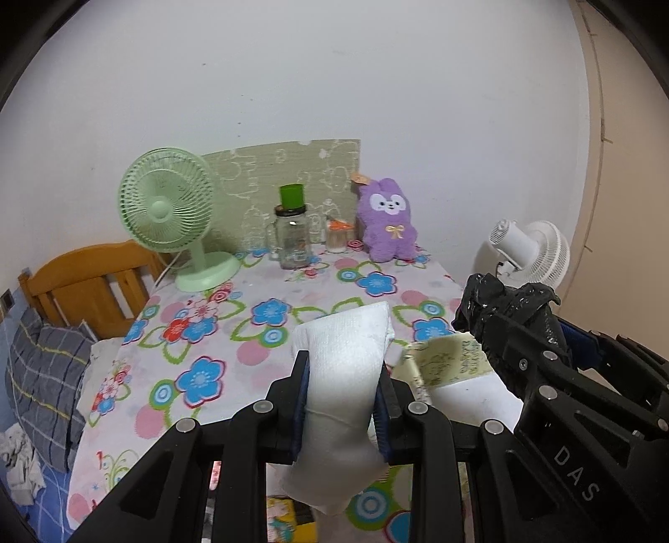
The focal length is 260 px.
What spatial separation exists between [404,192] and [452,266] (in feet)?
1.069

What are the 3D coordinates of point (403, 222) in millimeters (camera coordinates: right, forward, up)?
(158, 583, 164)

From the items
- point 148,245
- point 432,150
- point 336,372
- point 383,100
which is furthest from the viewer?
point 432,150

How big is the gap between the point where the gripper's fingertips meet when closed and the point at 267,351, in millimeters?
271

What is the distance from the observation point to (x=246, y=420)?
6.7 centimetres

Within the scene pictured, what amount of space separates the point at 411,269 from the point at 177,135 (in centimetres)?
67.5

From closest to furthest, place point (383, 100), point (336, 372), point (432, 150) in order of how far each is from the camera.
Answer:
point (336, 372)
point (383, 100)
point (432, 150)

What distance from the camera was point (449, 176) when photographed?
653mm

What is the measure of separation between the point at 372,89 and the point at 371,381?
2.225 feet

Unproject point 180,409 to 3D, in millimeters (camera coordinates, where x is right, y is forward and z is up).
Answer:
(-214, 276, -161)

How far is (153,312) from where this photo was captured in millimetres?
454

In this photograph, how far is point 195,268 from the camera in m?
0.553

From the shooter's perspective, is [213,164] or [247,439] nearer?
[247,439]

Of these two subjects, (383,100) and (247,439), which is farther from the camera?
(383,100)

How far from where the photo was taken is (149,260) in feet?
1.934

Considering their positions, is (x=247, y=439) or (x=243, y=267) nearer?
(x=247, y=439)

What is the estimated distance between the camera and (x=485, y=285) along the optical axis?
0.439 feet

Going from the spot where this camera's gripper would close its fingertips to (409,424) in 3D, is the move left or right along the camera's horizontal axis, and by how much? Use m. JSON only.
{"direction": "right", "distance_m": 0.023}

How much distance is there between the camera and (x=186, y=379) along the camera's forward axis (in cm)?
32.1

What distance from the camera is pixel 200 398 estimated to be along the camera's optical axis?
11.64 inches

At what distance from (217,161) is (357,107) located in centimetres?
37.3

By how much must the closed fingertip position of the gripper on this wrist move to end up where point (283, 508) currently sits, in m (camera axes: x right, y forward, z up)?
(-0.049, 0.039, -0.163)

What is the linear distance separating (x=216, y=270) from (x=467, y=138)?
2.550ft

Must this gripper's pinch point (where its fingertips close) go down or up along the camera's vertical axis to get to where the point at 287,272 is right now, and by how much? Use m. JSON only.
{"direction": "up", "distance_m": 0.077}

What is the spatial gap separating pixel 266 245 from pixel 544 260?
0.810m

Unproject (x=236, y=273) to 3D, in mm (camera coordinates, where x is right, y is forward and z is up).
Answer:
(-237, 576, 43)

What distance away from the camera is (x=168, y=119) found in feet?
1.429
